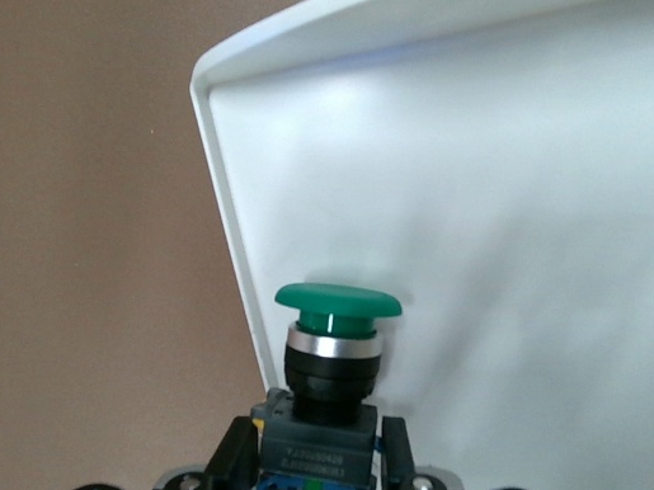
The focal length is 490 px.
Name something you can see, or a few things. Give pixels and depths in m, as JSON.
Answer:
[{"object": "drawer floor", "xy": [516, 215], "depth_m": 0.169}]

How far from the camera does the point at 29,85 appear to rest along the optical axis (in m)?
0.257

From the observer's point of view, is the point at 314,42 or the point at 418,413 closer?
the point at 314,42

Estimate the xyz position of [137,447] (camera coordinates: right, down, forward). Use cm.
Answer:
(-11.5, 12.4, 29.9)

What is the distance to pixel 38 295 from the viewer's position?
286 millimetres

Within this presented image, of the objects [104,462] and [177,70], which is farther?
[104,462]

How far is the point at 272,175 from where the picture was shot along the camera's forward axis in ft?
0.605

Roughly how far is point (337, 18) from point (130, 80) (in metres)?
0.159

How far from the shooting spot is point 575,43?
154mm

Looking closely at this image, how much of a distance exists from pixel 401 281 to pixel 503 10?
0.094 meters

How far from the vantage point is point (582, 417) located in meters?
0.178

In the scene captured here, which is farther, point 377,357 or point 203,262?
point 203,262

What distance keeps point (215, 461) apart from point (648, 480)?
0.164 m

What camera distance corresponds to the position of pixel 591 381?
17.4 cm

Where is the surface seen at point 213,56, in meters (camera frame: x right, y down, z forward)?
(-0.032, -0.054, 0.145)

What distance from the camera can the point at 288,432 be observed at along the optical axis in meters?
0.138

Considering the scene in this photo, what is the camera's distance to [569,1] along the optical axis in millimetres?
147

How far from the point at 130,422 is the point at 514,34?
11.23 inches
